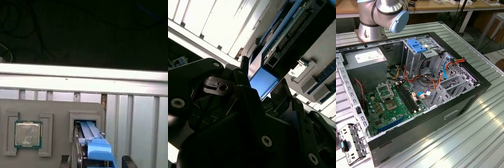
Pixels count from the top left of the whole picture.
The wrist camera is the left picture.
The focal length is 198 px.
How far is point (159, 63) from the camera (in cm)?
115.5
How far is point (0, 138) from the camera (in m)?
0.275
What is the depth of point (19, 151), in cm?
27.7
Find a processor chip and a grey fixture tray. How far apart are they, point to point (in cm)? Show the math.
Processor chip: at (28, 134), depth ≈ 26.6 cm
Grey fixture tray: at (55, 130), depth ≈ 27.9 cm
Gap in the image plane ≈ 3.4 cm
Depth gap = 27.9 - 26.6 = 1.3 cm
Straight-line distance = √(gap in the image plane² + depth gap²) = √(3.4² + 1.3²) = 3.6 cm
